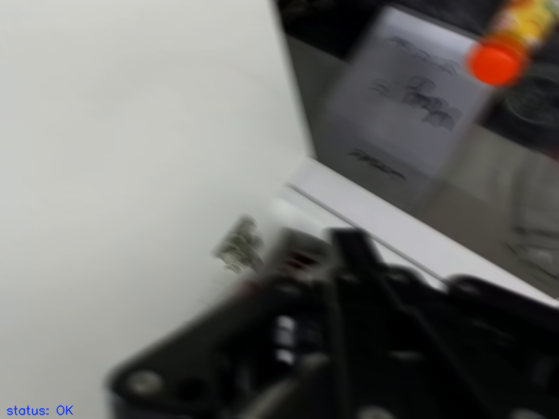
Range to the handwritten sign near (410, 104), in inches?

Estimated at 33.1in.

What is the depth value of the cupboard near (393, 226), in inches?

The camera is 19.9in from the cupboard near (393, 226).

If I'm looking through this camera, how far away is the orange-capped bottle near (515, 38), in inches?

Somewhere near 23.4in.

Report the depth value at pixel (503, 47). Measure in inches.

Close to 23.2in.

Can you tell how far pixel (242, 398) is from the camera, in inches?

Roughly 4.1in from the viewpoint.

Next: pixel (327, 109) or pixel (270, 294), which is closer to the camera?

The nearer one is pixel (270, 294).

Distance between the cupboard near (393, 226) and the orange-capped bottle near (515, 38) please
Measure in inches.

Looks like 13.0in.

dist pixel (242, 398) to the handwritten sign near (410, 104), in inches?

Looks like 32.4in.

